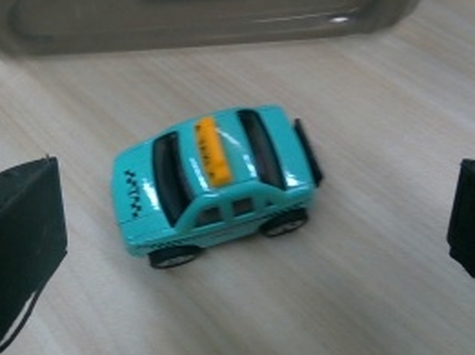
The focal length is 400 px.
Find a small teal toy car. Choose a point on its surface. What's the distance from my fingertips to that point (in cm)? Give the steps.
Where the fingertips would meet: pixel (250, 166), depth ~ 11.2 cm
Small teal toy car: pixel (215, 182), depth ~ 11.1 cm
Forward = object depth - fingertip depth = 11.1 - 11.2 = -0.1 cm
Right of the fingertips ~ -1.0 cm
Down from the fingertips ~ 0.5 cm
Straight-line distance = sqrt(forward**2 + right**2 + down**2) = sqrt((-0.1)**2 + (-1.0)**2 + 0.5**2) = 1.1 cm
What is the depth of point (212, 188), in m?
0.11
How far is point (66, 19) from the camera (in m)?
0.18
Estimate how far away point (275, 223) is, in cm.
12.4
